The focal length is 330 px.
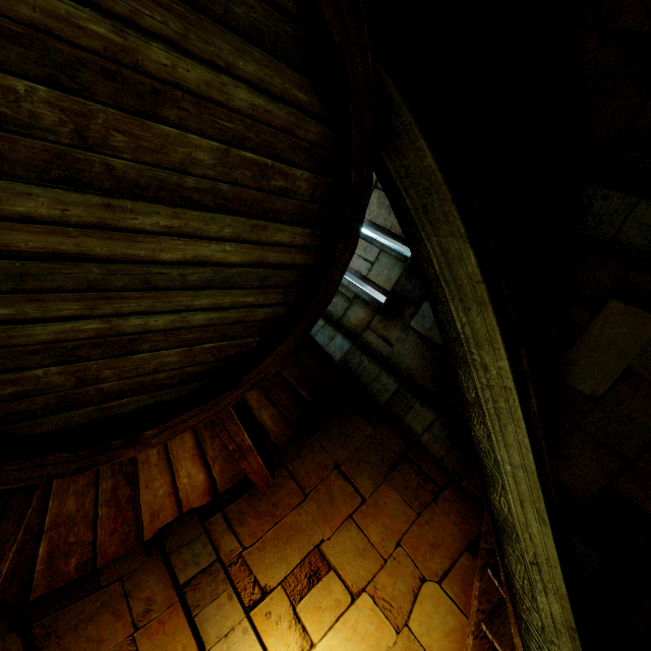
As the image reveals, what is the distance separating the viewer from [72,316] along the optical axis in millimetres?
1948

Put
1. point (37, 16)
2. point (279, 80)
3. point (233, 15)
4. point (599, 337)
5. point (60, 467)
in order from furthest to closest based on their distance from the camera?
point (599, 337) → point (60, 467) → point (279, 80) → point (233, 15) → point (37, 16)

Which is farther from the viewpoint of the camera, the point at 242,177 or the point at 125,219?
the point at 242,177

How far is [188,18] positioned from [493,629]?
199 inches

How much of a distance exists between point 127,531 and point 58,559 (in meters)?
0.66

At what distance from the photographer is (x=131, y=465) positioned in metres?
3.35

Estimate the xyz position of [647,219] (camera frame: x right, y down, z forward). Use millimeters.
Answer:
(3255, -1075, 3291)

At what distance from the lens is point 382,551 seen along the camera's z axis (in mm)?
4320

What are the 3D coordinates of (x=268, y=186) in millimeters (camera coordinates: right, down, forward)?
(-409, -987, 2314)

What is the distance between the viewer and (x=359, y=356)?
5.62 metres

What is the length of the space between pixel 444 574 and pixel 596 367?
3.15 meters

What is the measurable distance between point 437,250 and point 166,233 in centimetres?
188

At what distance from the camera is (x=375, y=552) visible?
14.2ft

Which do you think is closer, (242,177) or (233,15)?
(233,15)

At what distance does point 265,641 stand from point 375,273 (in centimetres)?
531

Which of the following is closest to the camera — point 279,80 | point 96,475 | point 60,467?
point 279,80

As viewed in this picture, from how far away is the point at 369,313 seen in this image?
5.88 meters

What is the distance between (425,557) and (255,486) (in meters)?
2.43

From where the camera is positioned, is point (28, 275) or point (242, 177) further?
point (242, 177)

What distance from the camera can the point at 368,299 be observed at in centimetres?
590

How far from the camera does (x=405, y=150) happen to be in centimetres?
243

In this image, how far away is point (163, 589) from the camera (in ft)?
12.9

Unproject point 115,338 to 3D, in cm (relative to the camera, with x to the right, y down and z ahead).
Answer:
(-142, 9, 220)
